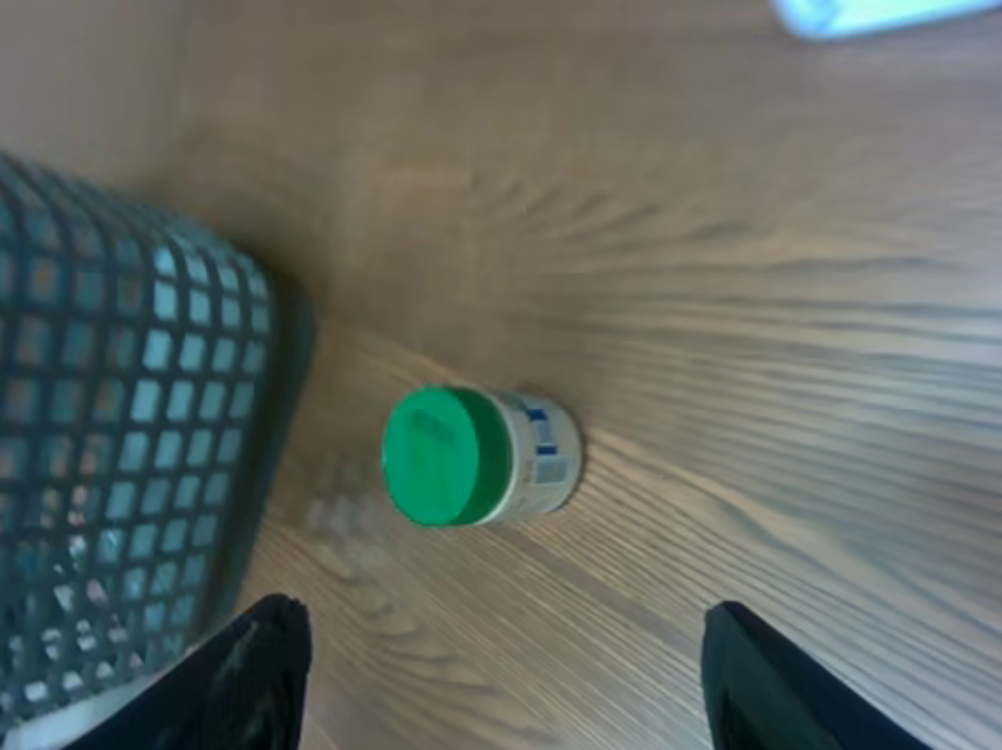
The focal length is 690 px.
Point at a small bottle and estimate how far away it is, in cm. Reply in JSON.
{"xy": [480, 457], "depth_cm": 30.3}
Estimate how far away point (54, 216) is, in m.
0.386
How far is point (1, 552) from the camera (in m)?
0.406
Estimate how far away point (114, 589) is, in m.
0.480
